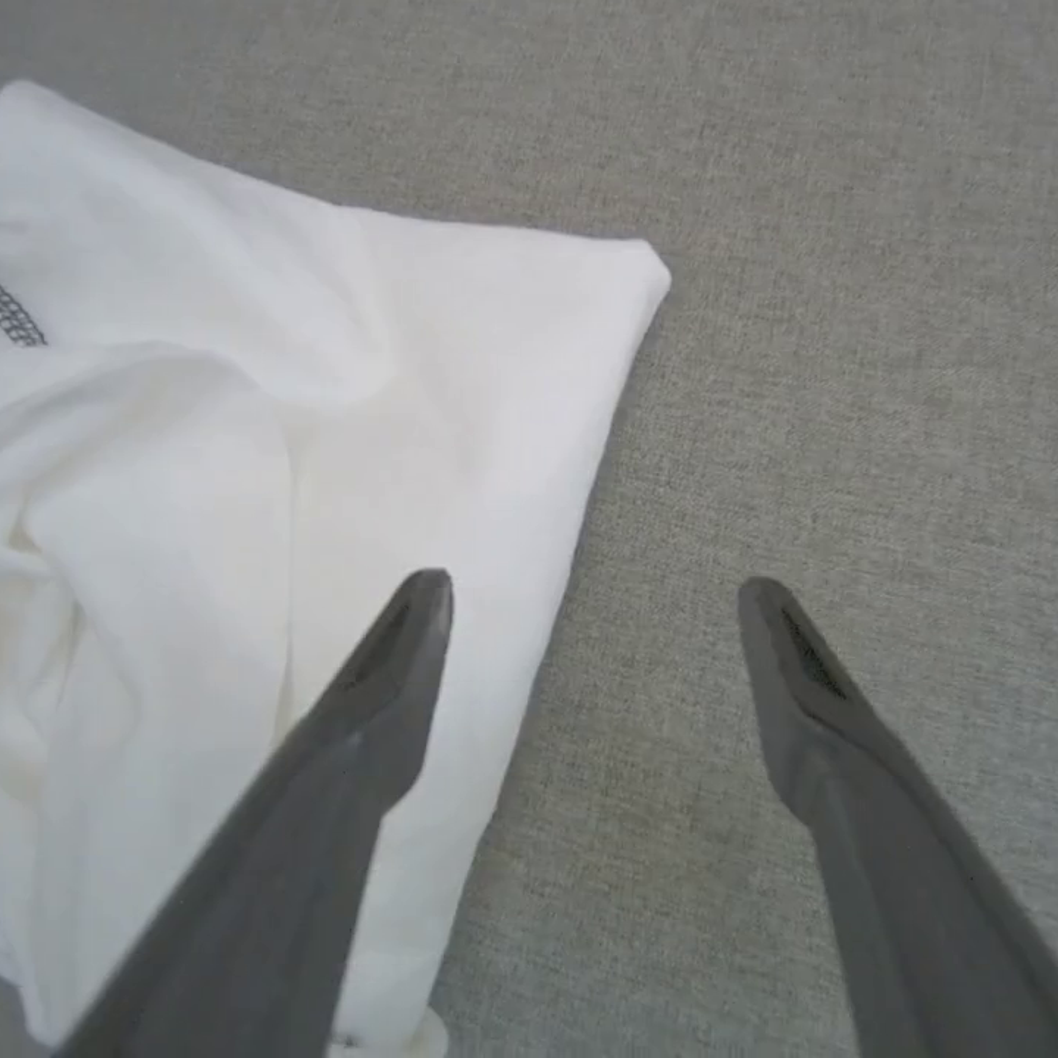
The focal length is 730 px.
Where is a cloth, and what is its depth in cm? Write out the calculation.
Location: (256, 401)
Edges: (4, 975), (242, 176)
Size in the image = √((242 − 4)² + (975 − 176)²) = 834 px
True size ≈ 18.7 cm
Depth = focal length × true size ÷ size in the image = 730 × 18.7 ÷ 834 = 16.4 cm
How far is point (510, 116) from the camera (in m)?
0.197
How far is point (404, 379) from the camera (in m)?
0.167
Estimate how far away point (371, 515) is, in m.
0.158
